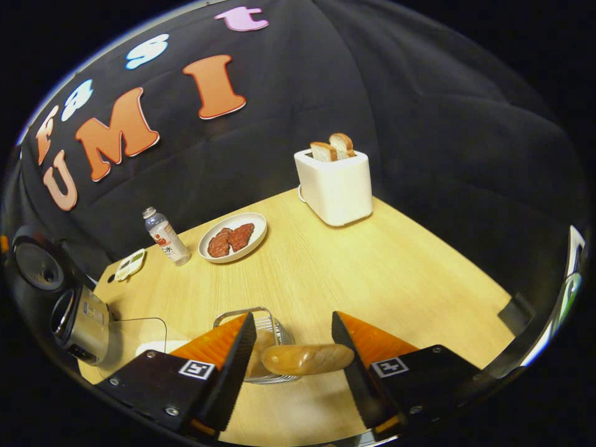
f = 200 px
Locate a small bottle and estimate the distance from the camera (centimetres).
(164, 236), 45 cm
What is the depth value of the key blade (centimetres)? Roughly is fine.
No key blade visible.
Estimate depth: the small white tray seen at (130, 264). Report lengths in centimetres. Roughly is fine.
57 cm.
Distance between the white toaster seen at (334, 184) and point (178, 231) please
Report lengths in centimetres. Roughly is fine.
70 cm.
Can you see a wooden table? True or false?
True.
